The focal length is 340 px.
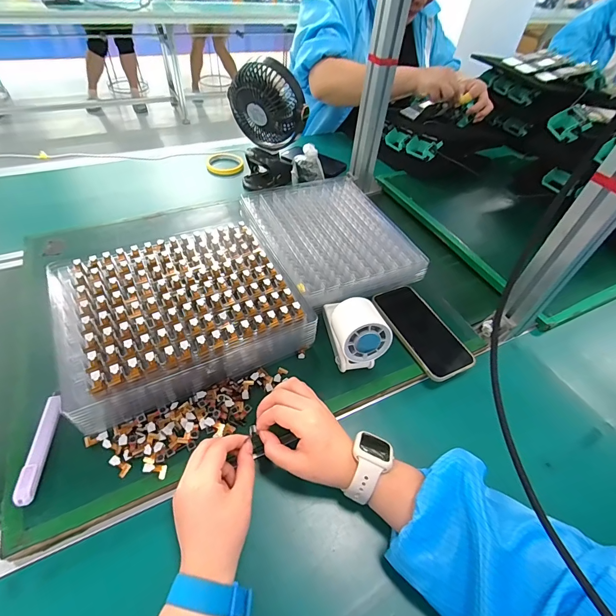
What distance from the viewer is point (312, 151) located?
789 millimetres

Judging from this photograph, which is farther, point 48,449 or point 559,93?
point 559,93

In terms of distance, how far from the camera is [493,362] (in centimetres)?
30.7

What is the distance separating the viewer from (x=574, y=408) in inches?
18.55

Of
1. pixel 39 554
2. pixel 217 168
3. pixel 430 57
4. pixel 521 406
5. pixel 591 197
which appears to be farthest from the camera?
pixel 430 57

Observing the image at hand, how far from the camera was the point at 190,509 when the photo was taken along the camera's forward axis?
0.294 metres

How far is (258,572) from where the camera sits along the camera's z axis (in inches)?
13.00

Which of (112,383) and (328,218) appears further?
(328,218)

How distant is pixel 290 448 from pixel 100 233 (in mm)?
524

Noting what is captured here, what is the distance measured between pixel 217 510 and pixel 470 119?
1.029 metres

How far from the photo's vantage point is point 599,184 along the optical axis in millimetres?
358

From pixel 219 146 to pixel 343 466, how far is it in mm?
2417

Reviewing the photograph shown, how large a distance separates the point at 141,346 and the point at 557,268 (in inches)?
20.23

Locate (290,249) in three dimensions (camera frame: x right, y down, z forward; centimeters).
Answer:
(-2.9, -9.6, 56.5)

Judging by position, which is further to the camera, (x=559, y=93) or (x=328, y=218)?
(x=559, y=93)

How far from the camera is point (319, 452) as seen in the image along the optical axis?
13.27 inches

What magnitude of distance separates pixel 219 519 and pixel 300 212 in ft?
1.632

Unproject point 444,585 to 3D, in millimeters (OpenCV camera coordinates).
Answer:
(118, 242, 297)

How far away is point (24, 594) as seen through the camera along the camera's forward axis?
2.765 feet

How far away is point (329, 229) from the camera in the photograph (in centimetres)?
61.1

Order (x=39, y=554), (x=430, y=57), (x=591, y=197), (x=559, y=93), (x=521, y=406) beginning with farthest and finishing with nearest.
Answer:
1. (x=430, y=57)
2. (x=559, y=93)
3. (x=521, y=406)
4. (x=591, y=197)
5. (x=39, y=554)

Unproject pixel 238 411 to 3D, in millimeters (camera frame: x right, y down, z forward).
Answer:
(-82, 122, 403)

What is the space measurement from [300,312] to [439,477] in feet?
0.761
